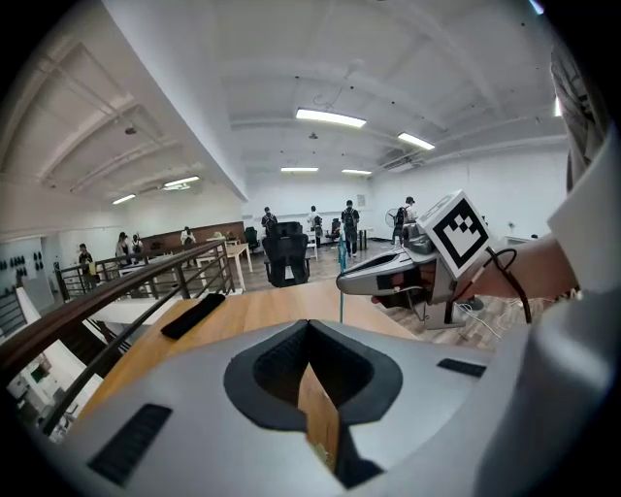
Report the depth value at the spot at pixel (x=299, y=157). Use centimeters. 428.3 cm
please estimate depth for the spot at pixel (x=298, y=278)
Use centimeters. 174.0 cm
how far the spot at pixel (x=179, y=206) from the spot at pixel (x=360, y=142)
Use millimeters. 6385 mm
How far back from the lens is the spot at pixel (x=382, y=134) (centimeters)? 303.4 cm
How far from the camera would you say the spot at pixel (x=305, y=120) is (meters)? 2.545 m
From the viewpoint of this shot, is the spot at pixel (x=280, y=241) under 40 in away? no
